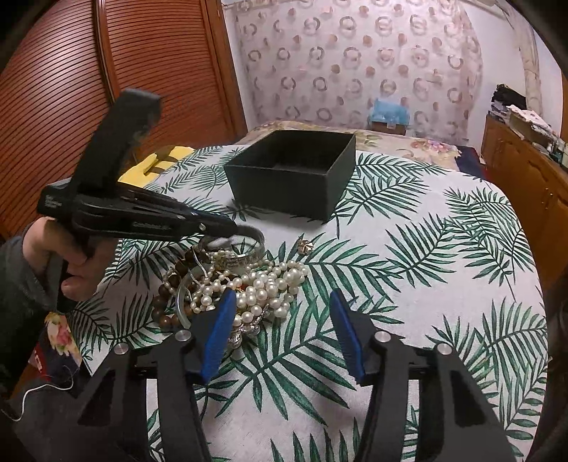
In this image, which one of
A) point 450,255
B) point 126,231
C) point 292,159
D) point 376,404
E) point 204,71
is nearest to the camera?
point 376,404

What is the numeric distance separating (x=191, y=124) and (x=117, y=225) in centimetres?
116.5

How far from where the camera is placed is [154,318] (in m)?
0.165

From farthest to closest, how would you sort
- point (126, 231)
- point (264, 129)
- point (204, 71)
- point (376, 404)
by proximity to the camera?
point (264, 129), point (204, 71), point (126, 231), point (376, 404)

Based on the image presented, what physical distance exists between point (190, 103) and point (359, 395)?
1316mm

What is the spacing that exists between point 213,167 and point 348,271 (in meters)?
0.334

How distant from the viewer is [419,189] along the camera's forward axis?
24.7 centimetres

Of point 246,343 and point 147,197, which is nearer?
point 246,343

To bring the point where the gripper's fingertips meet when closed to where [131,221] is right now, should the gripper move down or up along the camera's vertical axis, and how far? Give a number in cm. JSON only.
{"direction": "up", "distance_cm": 4.8}

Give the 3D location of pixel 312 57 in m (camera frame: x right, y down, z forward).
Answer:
(0.275, -1.674, 1.479)

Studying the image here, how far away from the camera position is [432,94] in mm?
1244

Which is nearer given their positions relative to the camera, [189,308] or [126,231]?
[126,231]

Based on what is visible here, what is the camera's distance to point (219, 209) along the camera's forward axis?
282 millimetres

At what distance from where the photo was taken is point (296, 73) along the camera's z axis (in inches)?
64.95

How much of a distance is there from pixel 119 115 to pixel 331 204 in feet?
0.694

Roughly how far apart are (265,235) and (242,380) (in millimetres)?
145

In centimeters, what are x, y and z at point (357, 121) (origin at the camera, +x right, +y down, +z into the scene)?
(71.4, -113.0, 178.8)

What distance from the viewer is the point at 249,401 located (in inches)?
4.61

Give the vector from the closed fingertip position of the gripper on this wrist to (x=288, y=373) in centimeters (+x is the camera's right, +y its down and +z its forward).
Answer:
(0.3, 5.4, 0.0)

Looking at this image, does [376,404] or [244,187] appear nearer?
[376,404]

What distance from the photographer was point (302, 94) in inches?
70.60

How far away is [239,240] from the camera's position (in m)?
0.231

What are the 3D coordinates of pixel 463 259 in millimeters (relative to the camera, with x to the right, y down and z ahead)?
(179, 20, 162)

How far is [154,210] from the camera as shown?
13.6cm

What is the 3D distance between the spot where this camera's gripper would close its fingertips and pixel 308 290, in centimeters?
5.0

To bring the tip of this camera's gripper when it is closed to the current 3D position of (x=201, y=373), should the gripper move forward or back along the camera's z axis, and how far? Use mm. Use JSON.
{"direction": "back", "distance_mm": 68}

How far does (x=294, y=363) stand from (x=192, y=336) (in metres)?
0.088
